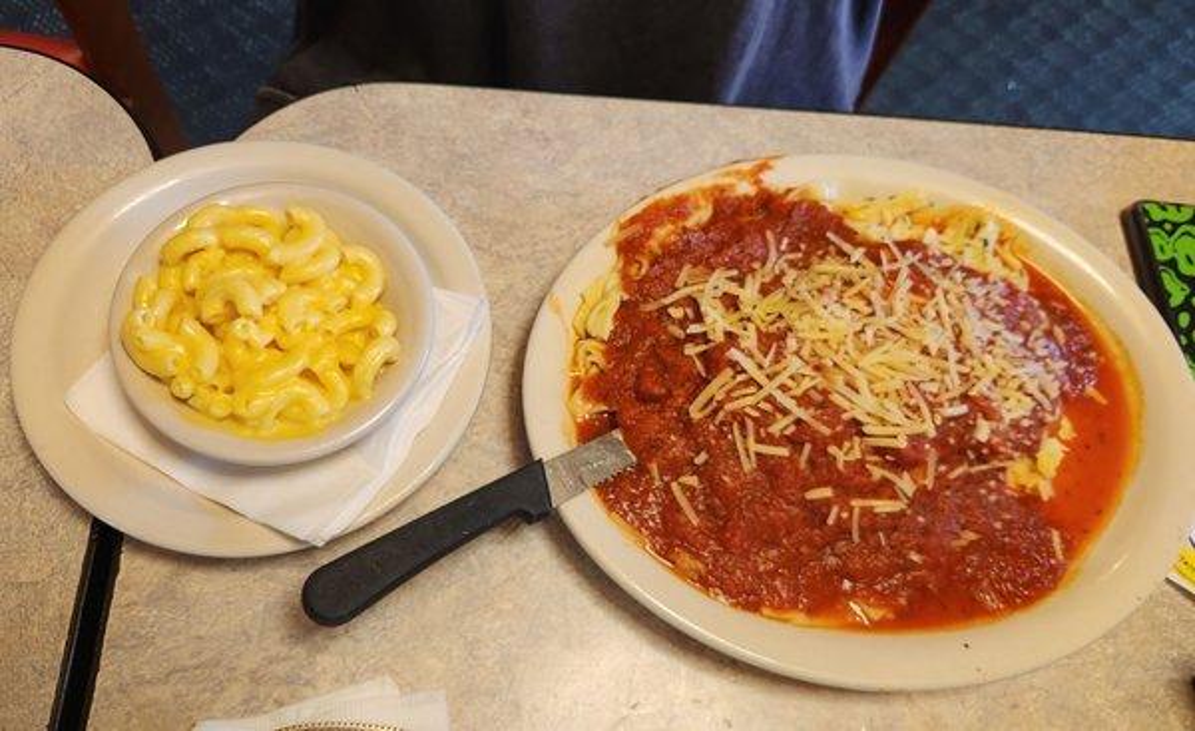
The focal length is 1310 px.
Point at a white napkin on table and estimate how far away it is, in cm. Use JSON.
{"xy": [293, 485], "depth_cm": 51.7}
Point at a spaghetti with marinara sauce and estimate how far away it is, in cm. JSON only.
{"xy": [849, 405], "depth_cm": 55.0}
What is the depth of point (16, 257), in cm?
59.2
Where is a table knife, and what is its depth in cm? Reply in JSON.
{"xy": [459, 526], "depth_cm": 50.9}
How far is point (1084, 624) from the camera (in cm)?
50.4
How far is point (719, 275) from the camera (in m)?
0.59
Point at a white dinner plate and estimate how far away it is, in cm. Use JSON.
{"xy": [84, 337], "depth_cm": 55.2}
